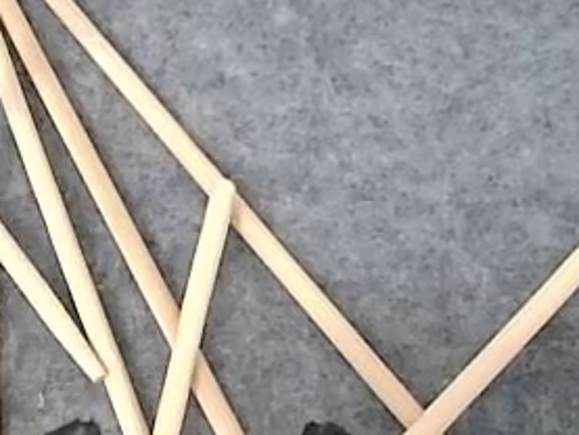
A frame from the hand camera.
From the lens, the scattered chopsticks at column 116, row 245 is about 22 cm away.
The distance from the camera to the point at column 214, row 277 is 21 cm.
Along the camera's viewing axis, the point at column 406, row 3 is 24 cm out.
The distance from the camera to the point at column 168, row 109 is 23 cm.
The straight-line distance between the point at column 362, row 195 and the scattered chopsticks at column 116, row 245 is 6 cm.
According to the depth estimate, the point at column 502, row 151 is 22 cm from the camera.
